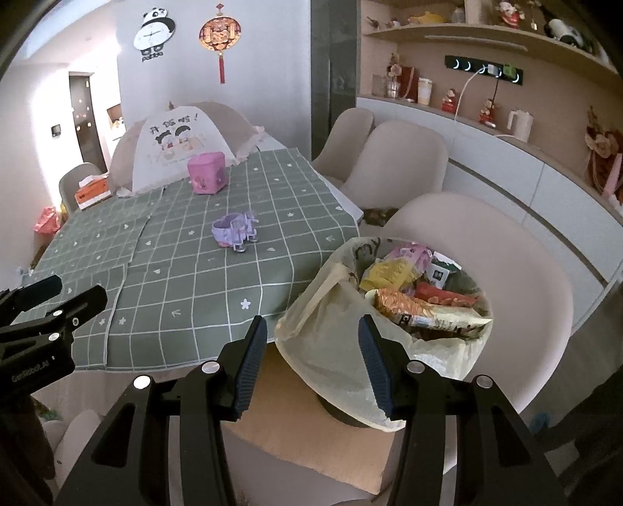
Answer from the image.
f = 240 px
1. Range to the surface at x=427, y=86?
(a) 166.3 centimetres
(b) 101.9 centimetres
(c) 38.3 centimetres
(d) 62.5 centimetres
b
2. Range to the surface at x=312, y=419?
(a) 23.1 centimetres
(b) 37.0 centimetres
b
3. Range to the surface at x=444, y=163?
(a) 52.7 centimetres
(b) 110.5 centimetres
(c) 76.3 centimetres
c
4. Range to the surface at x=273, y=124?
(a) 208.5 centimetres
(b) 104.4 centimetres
a
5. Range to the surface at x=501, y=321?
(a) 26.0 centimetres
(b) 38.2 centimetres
a
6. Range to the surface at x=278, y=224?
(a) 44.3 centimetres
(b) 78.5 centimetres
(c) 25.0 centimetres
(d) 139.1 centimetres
a
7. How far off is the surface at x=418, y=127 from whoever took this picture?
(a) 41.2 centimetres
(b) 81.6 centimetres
b
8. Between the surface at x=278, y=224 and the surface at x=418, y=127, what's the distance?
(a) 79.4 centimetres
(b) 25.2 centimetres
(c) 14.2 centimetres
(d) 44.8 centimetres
a
